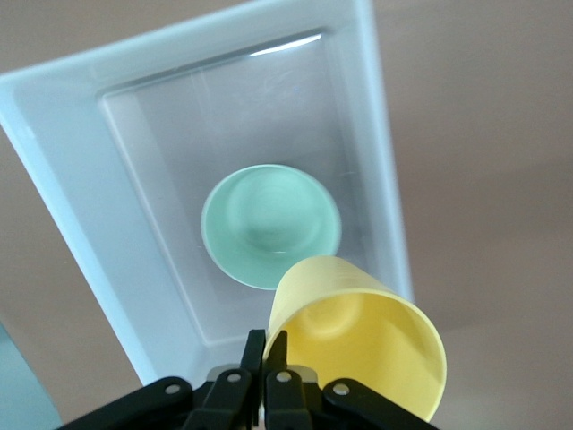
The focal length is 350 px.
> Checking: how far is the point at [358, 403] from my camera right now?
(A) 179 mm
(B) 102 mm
B
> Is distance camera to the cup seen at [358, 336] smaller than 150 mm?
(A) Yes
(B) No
B
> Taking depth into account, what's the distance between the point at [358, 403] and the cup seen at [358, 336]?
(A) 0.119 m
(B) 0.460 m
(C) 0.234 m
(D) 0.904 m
A
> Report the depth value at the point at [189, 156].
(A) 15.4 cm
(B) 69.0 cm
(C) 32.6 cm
C
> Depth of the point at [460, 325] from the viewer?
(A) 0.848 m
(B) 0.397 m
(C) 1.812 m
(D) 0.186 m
B
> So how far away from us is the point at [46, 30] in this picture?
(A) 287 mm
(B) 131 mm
A
